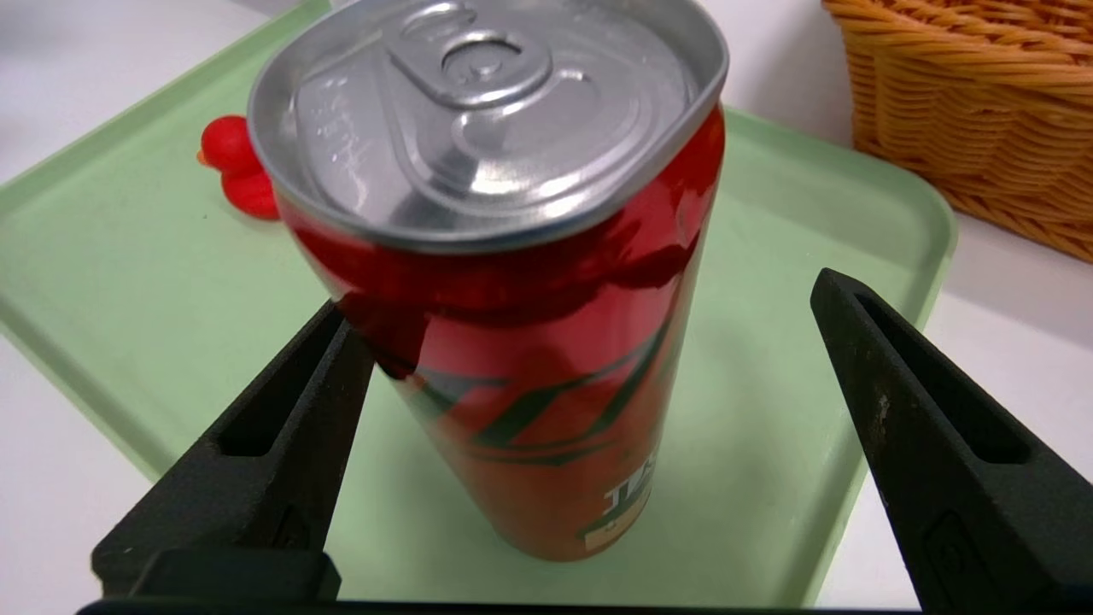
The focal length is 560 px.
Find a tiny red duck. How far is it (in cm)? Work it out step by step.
Location: (225, 155)
Opposite edges: (214, 121), (252, 216)
Size in pixels = sqrt((252 - 214)**2 + (216 - 121)**2) = 102 px
Actual size ~ 4.1 cm
Depth = focal length * actual size / size in pixels = 560 * 4.1 / 102 = 22.5 cm
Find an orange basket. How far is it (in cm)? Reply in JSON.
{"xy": [969, 67], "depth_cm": 16.8}
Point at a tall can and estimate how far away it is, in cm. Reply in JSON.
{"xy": [502, 280], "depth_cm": 6.5}
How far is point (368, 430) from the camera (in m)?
0.197
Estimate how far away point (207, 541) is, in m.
0.061
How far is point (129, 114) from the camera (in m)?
0.299
